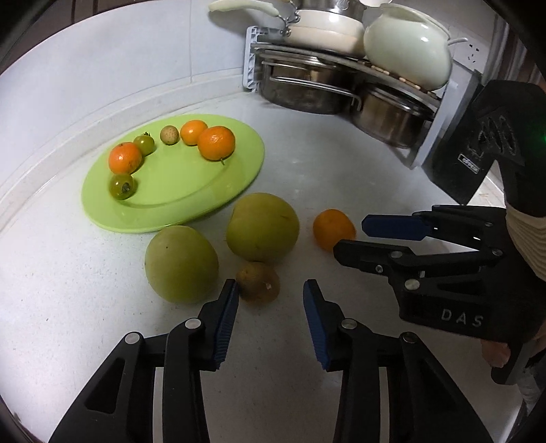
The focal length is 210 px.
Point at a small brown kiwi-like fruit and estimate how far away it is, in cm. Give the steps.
Position in the image: (258, 281)
Edge pixels: (253, 262), (264, 304)
Apparent span = sqrt((264 - 253)^2 + (304 - 262)^2) = 43 px
Physical span: about 2.7 cm
Distance from the camera = focal length * physical span / apparent span = 210 * 2.7 / 43 = 13.2 cm
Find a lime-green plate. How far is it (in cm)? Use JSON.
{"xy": [191, 201], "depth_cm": 17.0}
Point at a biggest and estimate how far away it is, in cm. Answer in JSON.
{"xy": [216, 142], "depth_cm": 19.7}
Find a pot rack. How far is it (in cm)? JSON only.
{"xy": [382, 73], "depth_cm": 20.9}
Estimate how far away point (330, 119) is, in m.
0.351
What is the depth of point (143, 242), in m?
0.155
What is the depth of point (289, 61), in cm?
27.4
